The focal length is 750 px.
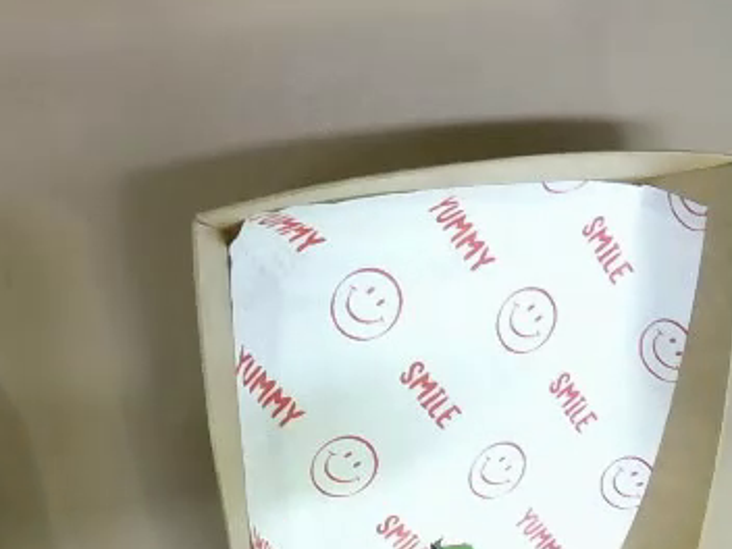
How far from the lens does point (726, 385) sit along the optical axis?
0.182 meters

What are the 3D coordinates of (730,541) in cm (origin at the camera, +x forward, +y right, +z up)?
(24.7, 14.0, -9.5)

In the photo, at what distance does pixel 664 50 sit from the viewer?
0.190 metres

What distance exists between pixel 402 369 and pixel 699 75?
118 mm

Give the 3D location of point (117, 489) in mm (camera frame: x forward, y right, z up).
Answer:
(172, -60, -53)

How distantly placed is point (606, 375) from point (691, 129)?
0.073 m

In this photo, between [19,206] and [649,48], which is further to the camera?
[649,48]

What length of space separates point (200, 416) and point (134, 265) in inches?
1.59

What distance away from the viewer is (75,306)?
160 mm

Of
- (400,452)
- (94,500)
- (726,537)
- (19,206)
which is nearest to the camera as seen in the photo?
(19,206)

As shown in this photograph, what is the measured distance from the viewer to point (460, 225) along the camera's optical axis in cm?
18.1

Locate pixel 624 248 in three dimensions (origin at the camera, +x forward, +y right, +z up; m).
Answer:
(0.198, 0.071, 0.008)

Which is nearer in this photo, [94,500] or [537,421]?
[94,500]

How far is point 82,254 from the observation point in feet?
0.517

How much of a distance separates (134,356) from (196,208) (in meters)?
0.037

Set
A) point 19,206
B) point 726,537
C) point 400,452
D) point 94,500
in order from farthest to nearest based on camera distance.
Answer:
point 726,537 > point 400,452 > point 94,500 > point 19,206

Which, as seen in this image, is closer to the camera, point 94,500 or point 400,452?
point 94,500

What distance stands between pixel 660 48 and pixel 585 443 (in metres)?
0.113

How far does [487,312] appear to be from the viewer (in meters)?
0.190

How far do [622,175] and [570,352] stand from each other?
5.0cm

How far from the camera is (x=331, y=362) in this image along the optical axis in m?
0.180

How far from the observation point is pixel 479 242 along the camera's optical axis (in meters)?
0.184

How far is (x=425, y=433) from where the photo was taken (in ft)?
0.634
